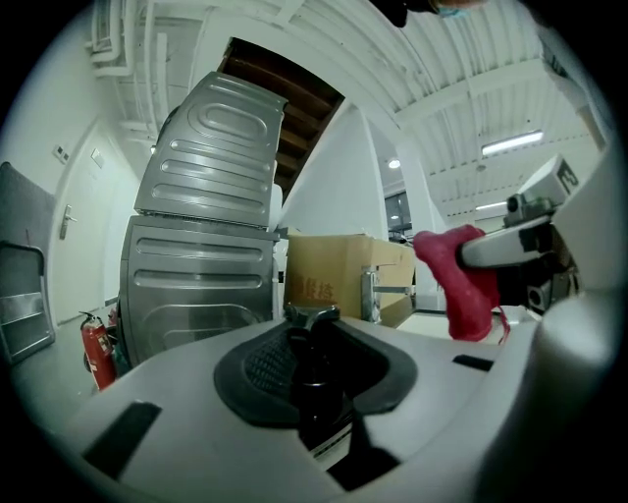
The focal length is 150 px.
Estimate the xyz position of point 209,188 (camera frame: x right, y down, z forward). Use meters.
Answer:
(-0.345, -0.200, 0.424)

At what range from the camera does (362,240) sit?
49.4cm

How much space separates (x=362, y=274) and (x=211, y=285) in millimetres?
468

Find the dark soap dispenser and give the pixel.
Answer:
(316,378)

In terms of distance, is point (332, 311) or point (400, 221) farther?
point (400, 221)

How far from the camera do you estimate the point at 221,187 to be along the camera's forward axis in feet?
1.48

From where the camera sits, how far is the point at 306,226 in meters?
1.79

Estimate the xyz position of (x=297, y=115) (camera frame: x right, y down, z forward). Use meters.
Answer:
(-0.145, -1.398, 1.259)

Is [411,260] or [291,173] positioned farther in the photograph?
[291,173]

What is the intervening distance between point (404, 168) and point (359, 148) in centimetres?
88.3

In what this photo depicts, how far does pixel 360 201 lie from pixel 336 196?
317 millimetres

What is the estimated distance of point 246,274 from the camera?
48.0 centimetres

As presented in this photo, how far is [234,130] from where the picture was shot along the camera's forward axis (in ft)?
1.57

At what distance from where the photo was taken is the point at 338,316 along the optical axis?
10.4cm

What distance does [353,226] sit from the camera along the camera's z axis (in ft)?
4.04

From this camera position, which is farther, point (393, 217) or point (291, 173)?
point (393, 217)

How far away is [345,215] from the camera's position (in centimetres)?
130.7

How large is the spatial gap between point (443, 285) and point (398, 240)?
1.44 metres
